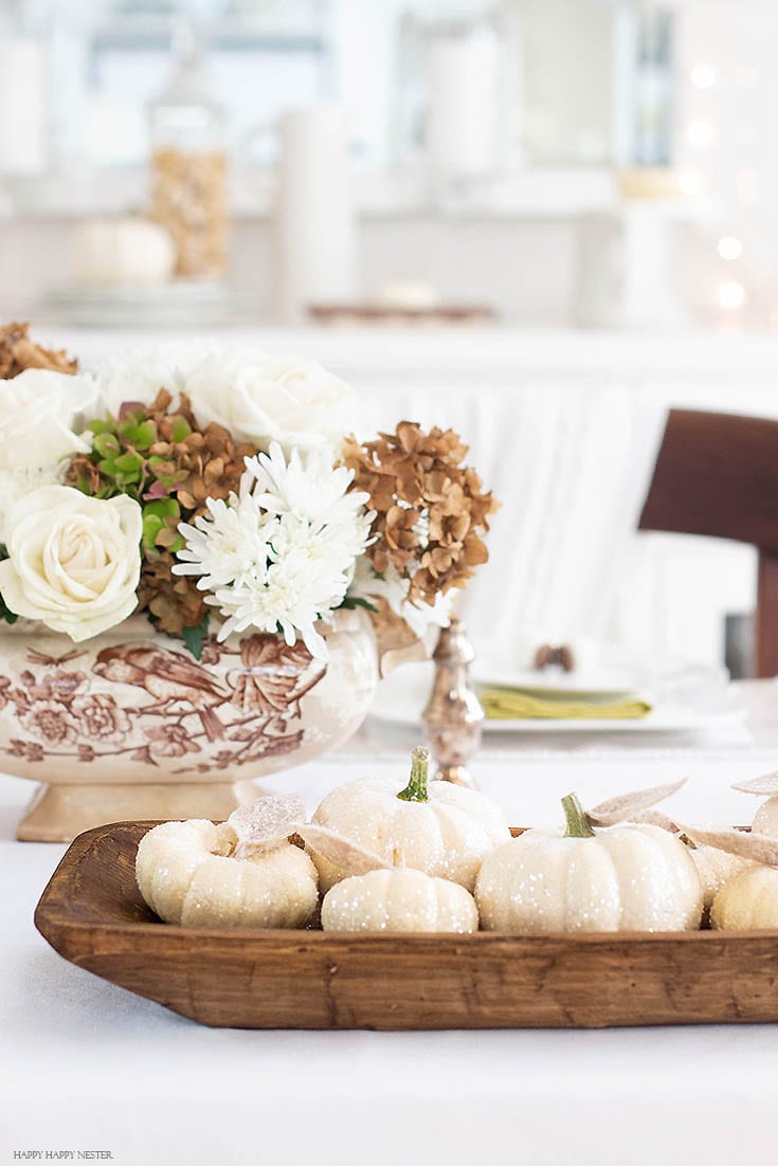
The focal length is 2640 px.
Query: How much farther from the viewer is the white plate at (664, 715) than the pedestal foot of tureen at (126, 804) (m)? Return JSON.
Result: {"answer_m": 0.28}
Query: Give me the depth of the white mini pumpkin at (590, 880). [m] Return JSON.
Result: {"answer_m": 1.21}
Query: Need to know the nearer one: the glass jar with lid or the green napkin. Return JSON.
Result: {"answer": "green napkin"}
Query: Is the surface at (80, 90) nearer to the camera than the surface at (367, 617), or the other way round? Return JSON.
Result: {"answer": "surface at (367, 617)"}
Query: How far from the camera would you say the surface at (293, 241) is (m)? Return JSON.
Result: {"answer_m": 3.03}
